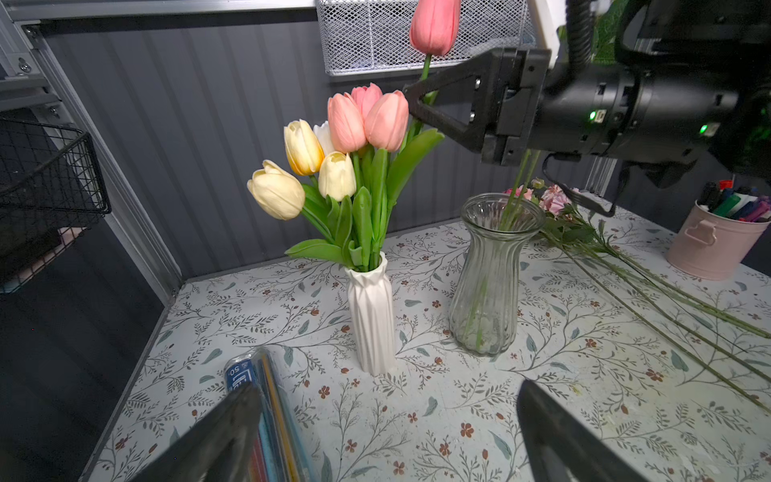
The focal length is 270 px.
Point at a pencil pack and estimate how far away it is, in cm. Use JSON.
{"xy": [260, 374], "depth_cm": 34.9}
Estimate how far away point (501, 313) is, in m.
0.363
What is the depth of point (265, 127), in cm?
51.8
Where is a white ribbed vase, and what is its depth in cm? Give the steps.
Location: (372, 316)
Edge pixels: (350, 317), (393, 312)
Size in the image = sqrt((393 - 350)**2 + (317 - 312)**2) = 43 px
Physical size ~ 5.5 cm
Distance = focal length * physical size / size in the image = 270 * 5.5 / 43 = 34.5 cm
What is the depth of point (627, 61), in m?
0.171
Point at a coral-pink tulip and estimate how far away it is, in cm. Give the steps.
Location: (434, 25)
Edge pixels: (410, 25), (458, 28)
Size in the image = sqrt((458 - 410)**2 + (28 - 25)**2) = 48 px
Physical size ~ 3.6 cm
Distance = focal length * physical size / size in the image = 270 * 3.6 / 48 = 20.2 cm
